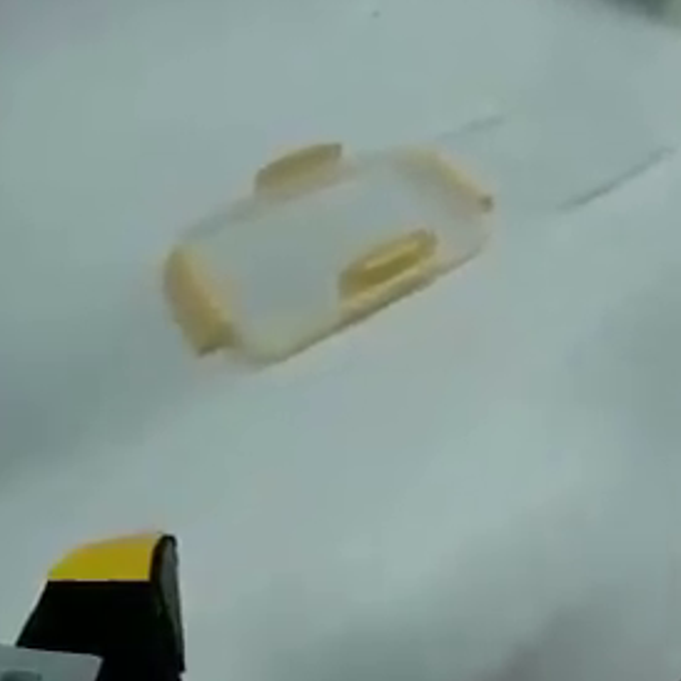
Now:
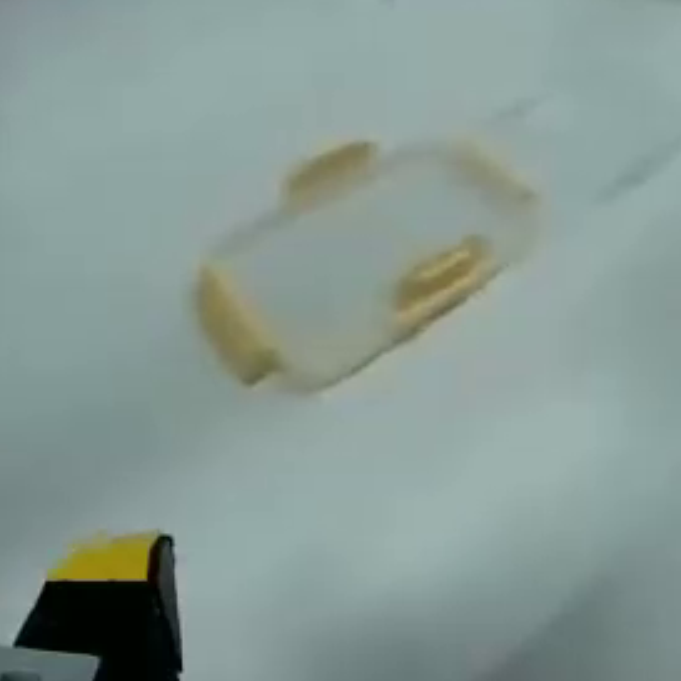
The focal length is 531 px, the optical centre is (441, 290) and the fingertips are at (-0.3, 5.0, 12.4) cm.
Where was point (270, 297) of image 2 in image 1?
[233, 280]
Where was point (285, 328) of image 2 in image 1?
[245, 307]
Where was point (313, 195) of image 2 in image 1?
[282, 191]
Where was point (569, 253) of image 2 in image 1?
[521, 255]
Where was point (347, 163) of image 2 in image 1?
[317, 163]
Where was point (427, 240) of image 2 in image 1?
[381, 235]
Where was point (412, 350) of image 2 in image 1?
[359, 333]
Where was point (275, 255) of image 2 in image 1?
[241, 242]
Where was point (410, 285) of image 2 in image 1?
[357, 274]
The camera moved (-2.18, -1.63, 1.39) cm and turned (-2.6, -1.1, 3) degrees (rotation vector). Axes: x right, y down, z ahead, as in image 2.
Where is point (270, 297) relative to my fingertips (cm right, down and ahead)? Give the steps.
Same point in image 1: (233, 280)
Lens distortion: small
Without the rotation = (233, 280) rotated by (2.6, 1.1, -3) degrees = (244, 267)
Parallax in y = 267 - 297 = -30 px
Pixels from centre = 267 - 290 = -23 px
Depth = (focal length * move down - pixels from centre * move ahead) / parallax = (531 * (-1.63) - (-23) * 1.39) / (-30) = (-865.53 - (-31.97)) / (-30) = -833.56 / (-30) = 27.8 cm
Right of the camera ≈ -9.3 cm
Down from the camera ≈ 0.4 cm
From the fingertips = (right, down, depth) - fingertips = (-9.3, 0.4, 27.8) - (-0.3, 5.0, 12.4) = (-9.0, -4.6, 15.4) cm
Between the fingers? no
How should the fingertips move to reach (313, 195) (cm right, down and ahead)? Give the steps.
Same point in image 1: (282, 191)
Lens distortion: too large to triangulate
Depth by eye ≈ 30.6 cm
Right of the camera ≈ -7.7 cm
Down from the camera ≈ -5.7 cm
From the fingertips = (right, down, depth) - fingertips = (-7.7, -5.7, 30.6) - (-0.3, 5.0, 12.4) = (-7.4, -10.7, 18.2) cm
Between the fingers? no
